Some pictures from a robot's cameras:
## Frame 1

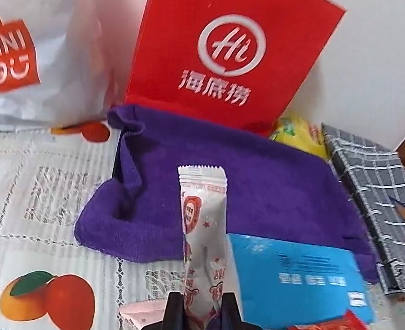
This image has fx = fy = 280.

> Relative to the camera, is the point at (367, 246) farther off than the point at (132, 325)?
yes
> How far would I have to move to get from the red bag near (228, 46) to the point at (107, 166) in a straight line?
~21cm
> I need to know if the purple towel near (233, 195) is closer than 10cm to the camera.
no
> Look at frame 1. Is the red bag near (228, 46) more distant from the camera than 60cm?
no
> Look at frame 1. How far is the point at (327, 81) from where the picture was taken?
~51cm
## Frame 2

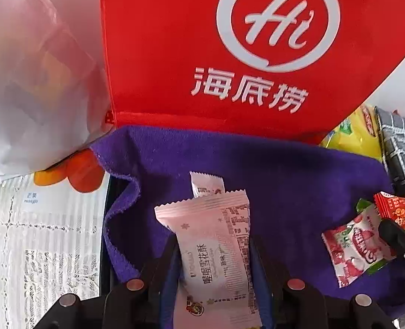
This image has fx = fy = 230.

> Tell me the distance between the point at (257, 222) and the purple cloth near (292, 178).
~7cm
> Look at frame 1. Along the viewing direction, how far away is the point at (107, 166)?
~32cm
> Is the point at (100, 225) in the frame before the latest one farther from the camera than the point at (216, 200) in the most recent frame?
yes
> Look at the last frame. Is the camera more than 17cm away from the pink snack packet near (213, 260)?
no
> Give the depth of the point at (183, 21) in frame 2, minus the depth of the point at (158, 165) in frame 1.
-23cm
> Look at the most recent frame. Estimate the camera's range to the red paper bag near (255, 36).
~13cm
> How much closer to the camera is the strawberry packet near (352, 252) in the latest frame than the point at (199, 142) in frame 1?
22cm
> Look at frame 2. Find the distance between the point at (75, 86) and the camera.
~17cm
